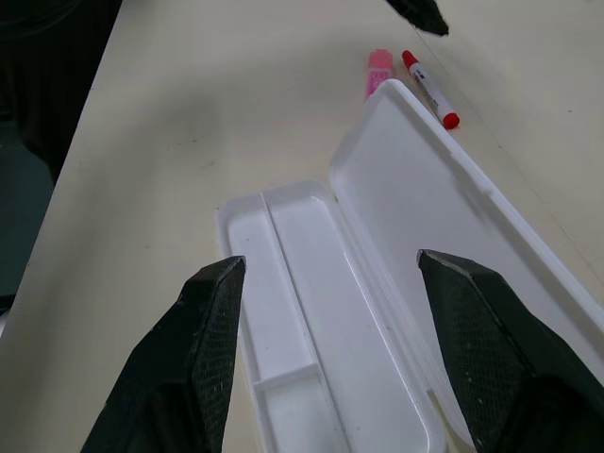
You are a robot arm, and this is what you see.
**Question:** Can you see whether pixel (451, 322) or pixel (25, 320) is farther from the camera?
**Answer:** pixel (25, 320)

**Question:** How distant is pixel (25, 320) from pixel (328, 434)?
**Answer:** approximately 205 mm

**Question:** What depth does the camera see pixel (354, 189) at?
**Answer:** approximately 270 mm

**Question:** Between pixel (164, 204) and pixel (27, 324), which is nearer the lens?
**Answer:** pixel (27, 324)

